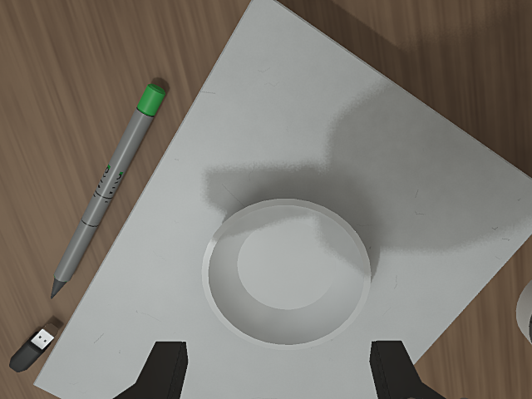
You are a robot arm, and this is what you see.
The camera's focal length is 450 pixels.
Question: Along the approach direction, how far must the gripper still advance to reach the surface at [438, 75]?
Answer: 10.3 cm

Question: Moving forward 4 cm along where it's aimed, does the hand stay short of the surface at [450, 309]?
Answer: yes

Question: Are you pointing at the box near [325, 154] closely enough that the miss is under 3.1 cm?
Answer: no

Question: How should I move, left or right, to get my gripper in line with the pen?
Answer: left

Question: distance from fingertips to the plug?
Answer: 17.6 cm

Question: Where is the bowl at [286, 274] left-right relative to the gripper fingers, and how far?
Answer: right by 0.3 cm

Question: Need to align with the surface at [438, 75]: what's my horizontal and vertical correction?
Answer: right by 7.6 cm, then up by 7.2 cm

